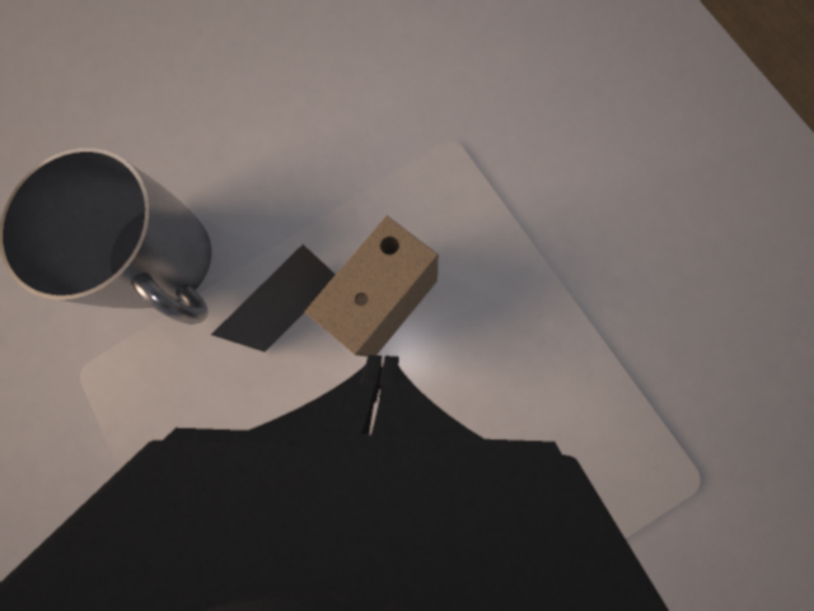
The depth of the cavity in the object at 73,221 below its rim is 6 cm.
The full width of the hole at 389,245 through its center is 1 cm.
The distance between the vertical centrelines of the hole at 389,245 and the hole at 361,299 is 3 cm.
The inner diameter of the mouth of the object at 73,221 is 8 cm.
